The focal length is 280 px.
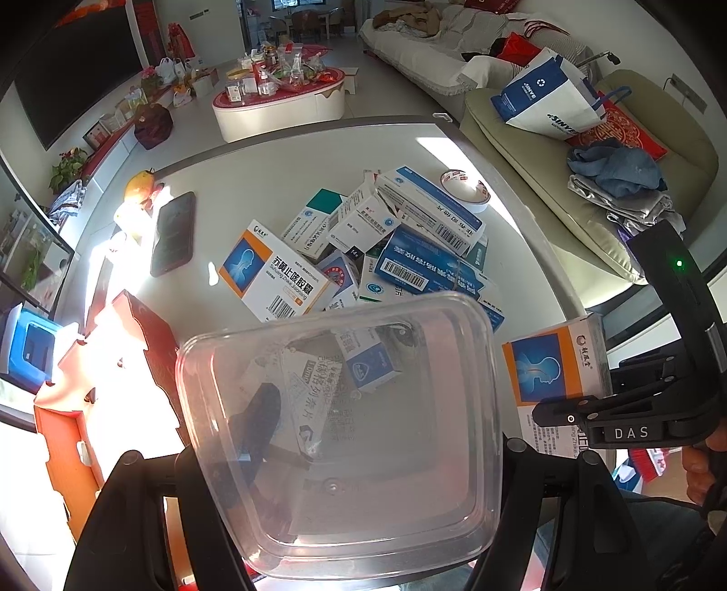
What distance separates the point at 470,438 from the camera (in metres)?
0.065

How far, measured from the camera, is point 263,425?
67 millimetres

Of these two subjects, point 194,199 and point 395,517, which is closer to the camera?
point 395,517

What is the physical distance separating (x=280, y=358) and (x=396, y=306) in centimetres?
3.3

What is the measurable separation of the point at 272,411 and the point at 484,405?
0.055m

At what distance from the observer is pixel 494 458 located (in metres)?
0.063

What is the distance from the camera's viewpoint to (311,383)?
0.069m

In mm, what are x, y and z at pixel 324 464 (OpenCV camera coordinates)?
(-10, 40, 66)

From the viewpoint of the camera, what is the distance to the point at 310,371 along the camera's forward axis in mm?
69

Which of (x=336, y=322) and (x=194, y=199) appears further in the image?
(x=194, y=199)

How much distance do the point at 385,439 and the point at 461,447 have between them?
0.81 inches

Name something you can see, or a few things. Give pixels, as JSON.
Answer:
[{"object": "see-through tub", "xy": [346, 432]}]

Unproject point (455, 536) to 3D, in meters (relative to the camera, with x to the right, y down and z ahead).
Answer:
(0.027, 0.065, 0.059)

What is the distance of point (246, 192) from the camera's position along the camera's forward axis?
0.342 metres

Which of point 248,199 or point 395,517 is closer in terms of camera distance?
point 395,517

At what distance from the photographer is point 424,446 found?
0.215 feet

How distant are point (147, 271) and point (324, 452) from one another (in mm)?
378

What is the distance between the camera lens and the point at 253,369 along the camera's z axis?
6.9 cm
